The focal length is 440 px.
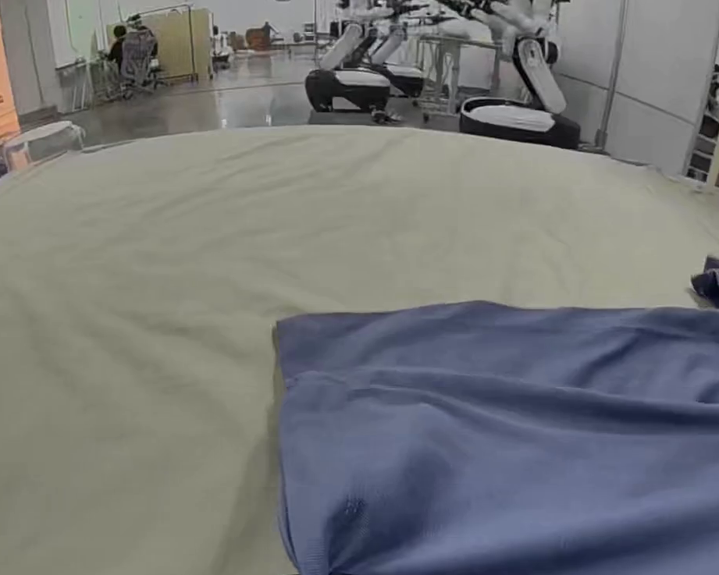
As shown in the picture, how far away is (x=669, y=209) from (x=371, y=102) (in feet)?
11.038

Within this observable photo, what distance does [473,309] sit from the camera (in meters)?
0.314

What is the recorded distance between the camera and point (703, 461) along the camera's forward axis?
19.6 cm

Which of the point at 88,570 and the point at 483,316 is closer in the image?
the point at 88,570

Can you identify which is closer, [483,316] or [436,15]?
[483,316]

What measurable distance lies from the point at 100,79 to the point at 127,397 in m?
7.745

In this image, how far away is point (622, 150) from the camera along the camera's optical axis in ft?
9.977

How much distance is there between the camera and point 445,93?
15.820 ft

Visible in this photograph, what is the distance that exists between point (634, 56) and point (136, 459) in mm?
3821

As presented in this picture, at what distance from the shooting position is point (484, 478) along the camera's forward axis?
0.180 m

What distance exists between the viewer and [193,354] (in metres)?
0.291

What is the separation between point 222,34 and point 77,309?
771.6cm

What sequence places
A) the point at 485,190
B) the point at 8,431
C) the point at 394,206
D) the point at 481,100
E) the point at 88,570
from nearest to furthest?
the point at 88,570 < the point at 8,431 < the point at 394,206 < the point at 485,190 < the point at 481,100

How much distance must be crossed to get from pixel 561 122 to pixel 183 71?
6.351 metres

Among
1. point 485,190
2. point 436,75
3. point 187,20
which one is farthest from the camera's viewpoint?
point 187,20

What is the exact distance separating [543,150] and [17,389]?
1.082 meters

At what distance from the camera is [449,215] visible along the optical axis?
21.04 inches

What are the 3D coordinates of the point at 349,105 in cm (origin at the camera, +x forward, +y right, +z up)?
(374.6, -6.4, 160.7)

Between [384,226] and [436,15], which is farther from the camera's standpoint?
[436,15]

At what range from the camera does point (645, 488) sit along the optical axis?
0.180 metres

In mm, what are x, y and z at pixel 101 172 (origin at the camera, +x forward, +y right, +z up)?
(731, -470, 238)

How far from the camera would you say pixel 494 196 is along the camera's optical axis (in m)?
0.619

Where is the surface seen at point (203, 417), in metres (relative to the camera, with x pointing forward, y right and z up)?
(0.243, -0.093, -0.075)
